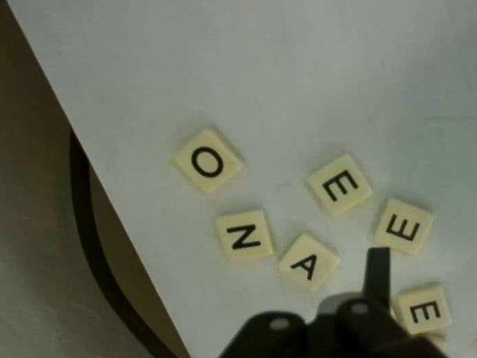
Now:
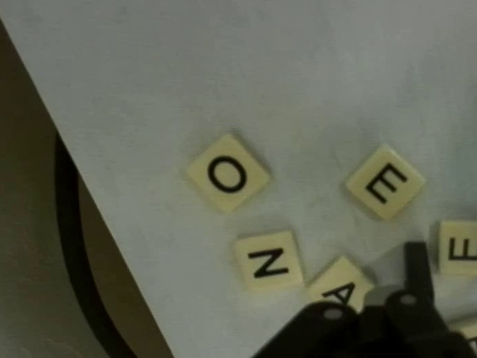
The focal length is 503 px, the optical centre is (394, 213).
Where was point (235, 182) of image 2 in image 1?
[214, 168]
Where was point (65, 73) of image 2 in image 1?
[75, 78]
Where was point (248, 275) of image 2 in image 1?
[227, 246]
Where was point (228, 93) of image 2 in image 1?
[206, 95]
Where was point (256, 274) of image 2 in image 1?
[234, 246]
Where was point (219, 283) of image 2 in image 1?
[204, 254]
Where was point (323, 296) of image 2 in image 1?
[291, 268]
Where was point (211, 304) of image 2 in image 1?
[199, 271]
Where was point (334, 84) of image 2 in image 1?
[294, 88]
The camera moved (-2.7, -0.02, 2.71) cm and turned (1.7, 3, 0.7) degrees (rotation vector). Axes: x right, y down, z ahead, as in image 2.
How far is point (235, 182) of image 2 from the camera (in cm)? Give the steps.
Match in image 1: (214, 168)
Lens distortion: small
Without the rotation = (214, 168) rotated by (-1.7, -3, -0.7) degrees = (184, 185)
Disparity in x = 184 − 235 = -51 px
Pixels from centre = 184 − 394 = -210 px
Depth = (focal length × move right − pixels from centre × move ahead) ÷ disparity = (503 × (-2.7) − (-210) × 2.71) ÷ (-51) = (-1358.1 − (-569.1)) ÷ (-51) = -789 ÷ (-51) = 15.5 cm
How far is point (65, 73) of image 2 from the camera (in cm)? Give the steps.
Match in image 1: (75, 78)
Lens distortion: small
Without the rotation = (75, 78) rotated by (-1.7, -3, -0.7) degrees = (38, 94)
Disparity in x = 38 − 65 = -27 px
Pixels from centre = 38 − 394 = -356 px
Depth = (focal length × move right − pixels from centre × move ahead) ÷ disparity = (503 × (-2.7) − (-356) × 2.71) ÷ (-27) = (-1358.1 − (-964.76)) ÷ (-27) = -393.34 ÷ (-27) = 14.6 cm
